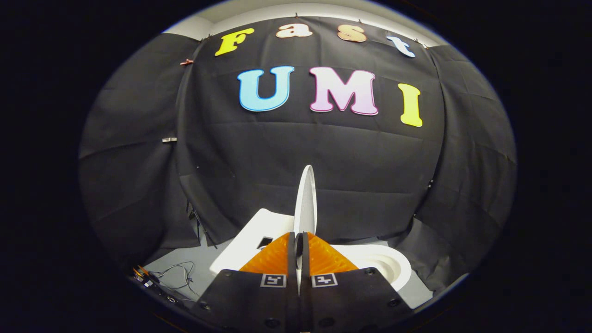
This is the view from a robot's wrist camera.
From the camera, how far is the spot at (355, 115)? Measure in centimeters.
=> The spot at (355, 115) sits about 70.5 cm away.
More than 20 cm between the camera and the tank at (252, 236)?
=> yep
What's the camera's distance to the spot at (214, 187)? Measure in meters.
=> That's 0.931 m.
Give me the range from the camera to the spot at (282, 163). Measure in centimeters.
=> Around 82.9 cm.
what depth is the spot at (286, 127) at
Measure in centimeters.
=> It's roughly 75.8 cm from the lens.
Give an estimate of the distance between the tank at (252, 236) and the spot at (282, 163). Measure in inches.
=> That's roughly 19.4 in.
